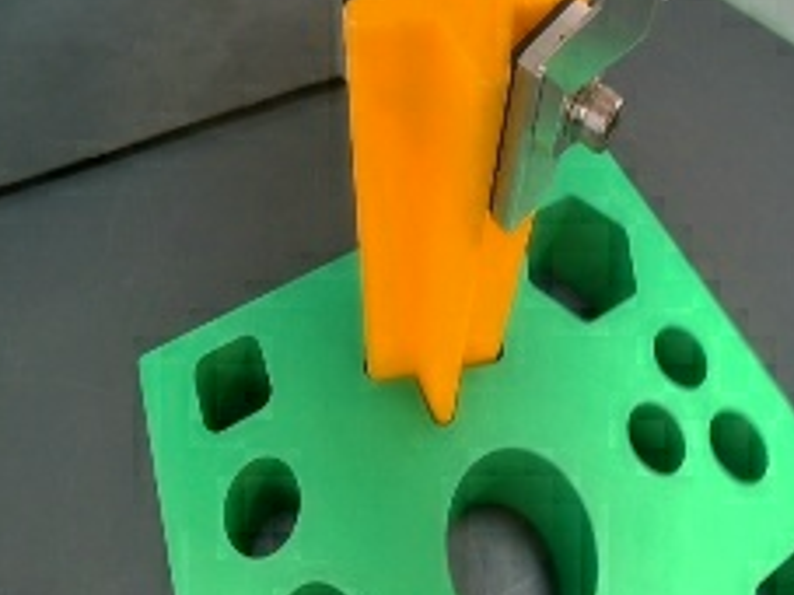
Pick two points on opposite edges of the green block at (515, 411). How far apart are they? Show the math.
Physical size ≈ 24.8 cm
Edges: (148, 411), (792, 411)
Size in the image = 792 − 148 = 644 px
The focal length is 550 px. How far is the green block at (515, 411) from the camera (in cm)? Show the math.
Distance = focal length × physical size / size in the image = 550 × 24.8 / 644 = 21.2 cm
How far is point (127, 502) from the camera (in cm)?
23.8
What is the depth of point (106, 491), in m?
0.240
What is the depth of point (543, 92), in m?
0.110
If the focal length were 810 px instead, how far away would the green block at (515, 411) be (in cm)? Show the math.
Distance = focal length × physical size / size in the image = 810 × 24.8 / 644 = 31.2 cm
